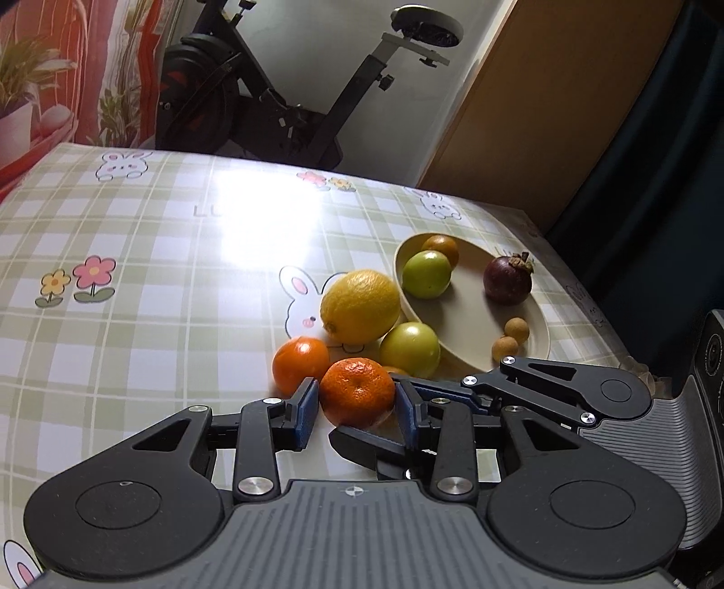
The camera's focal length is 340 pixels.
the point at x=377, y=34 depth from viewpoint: 925 mm.
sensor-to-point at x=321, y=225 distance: 365 mm.
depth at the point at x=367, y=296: 239 mm.
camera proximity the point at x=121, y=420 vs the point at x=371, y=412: The point at x=371, y=412.
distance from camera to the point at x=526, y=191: 639 mm.
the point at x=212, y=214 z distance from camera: 317 mm.
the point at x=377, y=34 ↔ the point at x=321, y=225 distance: 1048 mm.
